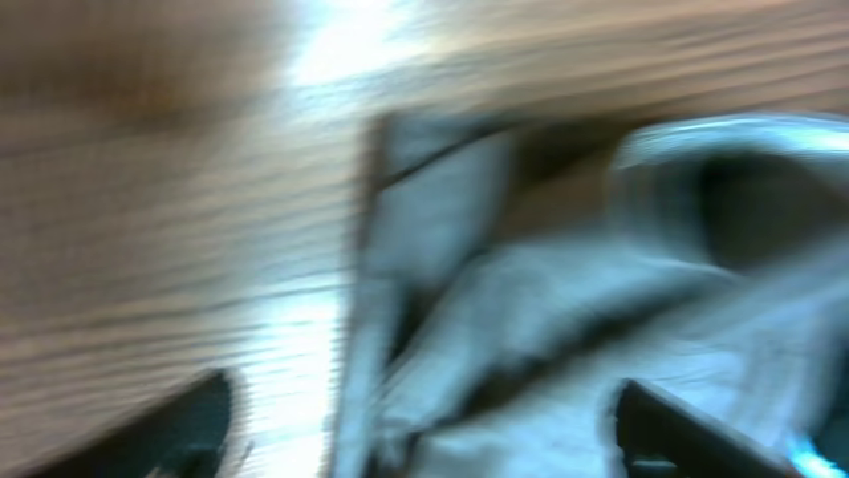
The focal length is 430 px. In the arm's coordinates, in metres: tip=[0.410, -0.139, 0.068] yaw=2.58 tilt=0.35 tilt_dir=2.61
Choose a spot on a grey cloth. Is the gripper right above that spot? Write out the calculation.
Grey cloth: at (555, 237)
Where the gripper would land: (354, 246)
Offset right in the image ~ 0.075 m
Offset up in the image ~ 0.001 m
Image right, in the arm's axes = (cos(yaw), sin(yaw)) = (cos(2.58), sin(2.58)) = (-0.846, 0.533)
Image up, in the arm's axes = (-sin(yaw), cos(yaw)) = (-0.533, -0.846)
Move = offset right * image right + offset up * image up = 0.075 * (-0.846, 0.533) + 0.001 * (-0.533, -0.846) = (-0.064, 0.039) m
Goal = tip + move = (0.410, -0.139) + (-0.064, 0.039) = (0.346, -0.100) m
Length of the move = sqrt((-0.064)**2 + 0.039**2) = 0.075 m
Lined up (within 0.02 m)? 0.075 >= 0.02, so no
